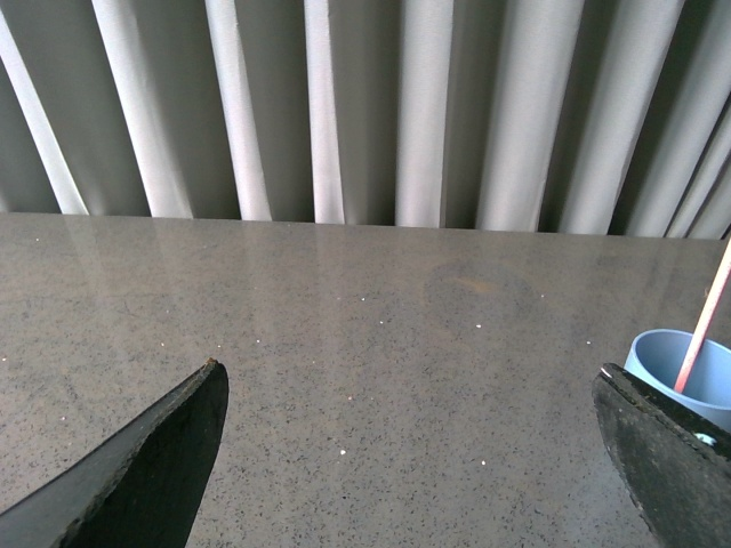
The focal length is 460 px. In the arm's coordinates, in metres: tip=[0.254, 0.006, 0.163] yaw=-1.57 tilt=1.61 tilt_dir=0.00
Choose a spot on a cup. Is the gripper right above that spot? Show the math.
Cup: pixel (656, 356)
Going straight down, the gripper lands: below the image
Offset right in the image ~ 0.220 m
Offset up in the image ~ 0.200 m
Image right, in the arm's axes = (cos(yaw), sin(yaw)) = (cos(-1.57), sin(-1.57)) = (0.001, -1.000)
Image up, in the arm's axes = (-sin(yaw), cos(yaw)) = (1.000, 0.001)
Move = offset right * image right + offset up * image up = 0.220 * (0.001, -1.000) + 0.200 * (1.000, 0.001) = (0.200, -0.220) m
New position = tip + move = (0.254, 0.006) + (0.200, -0.220) = (0.454, -0.214) m
Distance to move = sqrt(0.200**2 + (-0.220)**2) = 0.297 m
Lined up (within 0.02 m)? 0.297 >= 0.02, so no
